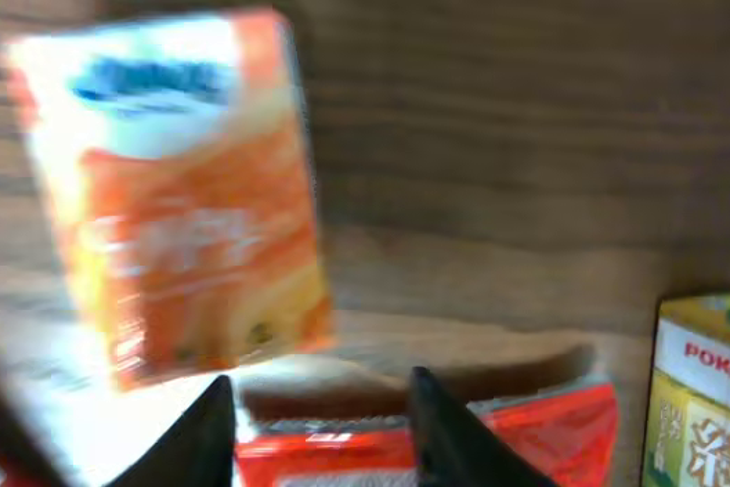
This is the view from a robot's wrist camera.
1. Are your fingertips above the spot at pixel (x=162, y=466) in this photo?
yes
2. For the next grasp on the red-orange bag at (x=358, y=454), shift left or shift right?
right
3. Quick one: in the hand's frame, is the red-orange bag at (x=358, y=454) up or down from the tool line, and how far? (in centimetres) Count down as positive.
2.8
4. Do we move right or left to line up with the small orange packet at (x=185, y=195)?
left
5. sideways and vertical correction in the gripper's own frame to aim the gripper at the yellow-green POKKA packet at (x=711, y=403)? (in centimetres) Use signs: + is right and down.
[11.3, 2.1]
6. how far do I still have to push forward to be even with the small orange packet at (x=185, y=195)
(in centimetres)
1.9
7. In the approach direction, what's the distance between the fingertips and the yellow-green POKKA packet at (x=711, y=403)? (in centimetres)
2.5
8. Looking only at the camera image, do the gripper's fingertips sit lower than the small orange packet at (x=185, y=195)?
yes
